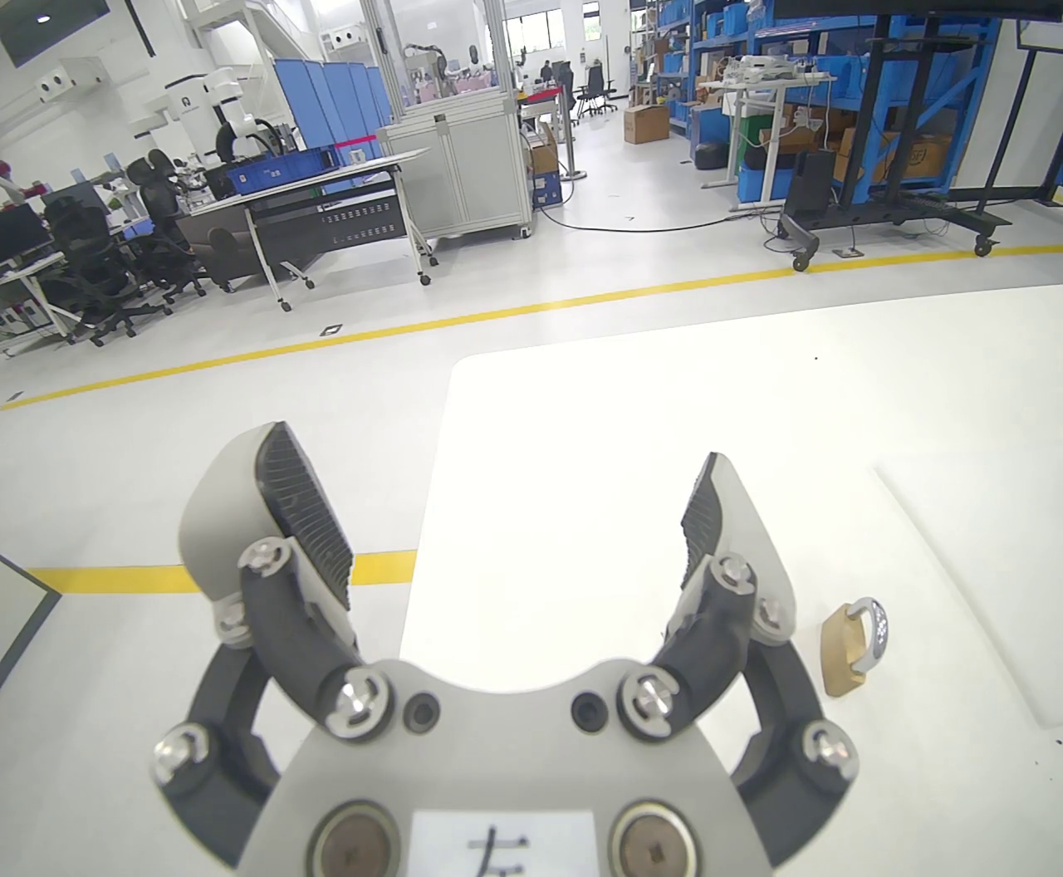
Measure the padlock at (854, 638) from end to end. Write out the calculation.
True size ≈ 4.6 cm
Opposite edges: (854, 603), (854, 688)
Apparent size = 688 - 603 = 85 px
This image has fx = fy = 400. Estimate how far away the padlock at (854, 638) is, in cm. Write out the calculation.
Distance = focal length × true size / apparent size = 400 × 4.6 / 85 = 21.6 cm
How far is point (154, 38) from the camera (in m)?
2.784
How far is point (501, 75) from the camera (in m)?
2.330
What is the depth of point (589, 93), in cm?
562.8
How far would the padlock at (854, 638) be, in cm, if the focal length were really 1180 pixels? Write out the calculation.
Distance = focal length × true size / apparent size = 1180 × 4.6 / 85 = 63.9 cm
